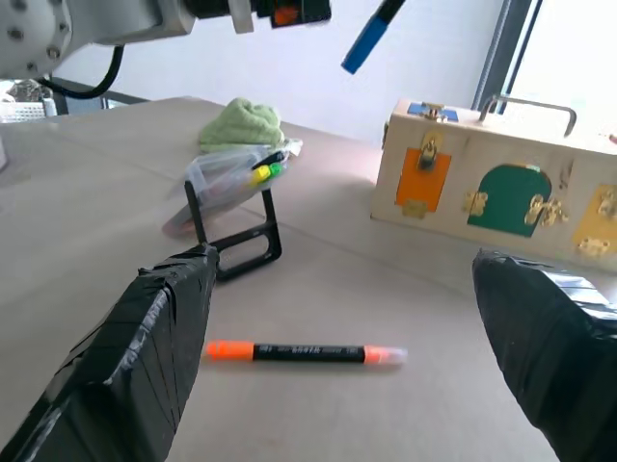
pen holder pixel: (227,184)
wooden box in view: YES
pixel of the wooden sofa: no wooden sofa in this image
